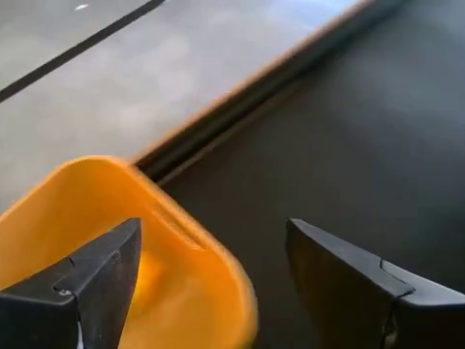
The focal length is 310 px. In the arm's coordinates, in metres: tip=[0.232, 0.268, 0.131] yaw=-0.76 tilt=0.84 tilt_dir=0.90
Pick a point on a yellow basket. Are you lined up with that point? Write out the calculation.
Yellow basket: pixel (192, 310)
Spot straight below the gripper: (219, 271)
Error right in the picture ~ -0.019 m
Error up in the picture ~ -0.015 m
Picture right, in the arm's axes = (cos(yaw), sin(yaw)) = (cos(-0.76), sin(-0.76)) = (0.725, -0.689)
Picture up, in the arm's axes = (-sin(yaw), cos(yaw)) = (0.689, 0.725)
Move = error right * picture right + error up * picture up = -0.019 * (0.725, -0.689) + (-0.015) * (0.689, 0.725) = (-0.024, 0.002) m
New position = tip + move = (0.232, 0.268) + (-0.024, 0.002) = (0.208, 0.270) m
Length of the move = sqrt((-0.024)**2 + 0.002**2) = 0.024 m
Lined up (within 0.02 m)? 0.024 >= 0.02, so no
